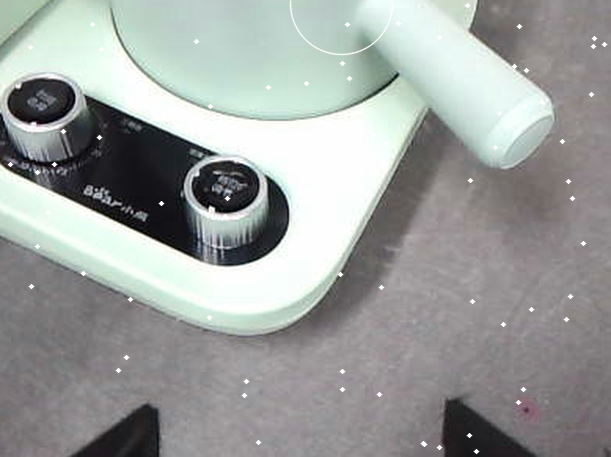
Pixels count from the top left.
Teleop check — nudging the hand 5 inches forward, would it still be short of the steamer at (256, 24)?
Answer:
yep
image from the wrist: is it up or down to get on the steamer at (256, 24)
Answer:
up
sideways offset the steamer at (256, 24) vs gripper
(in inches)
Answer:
0.7 to the left
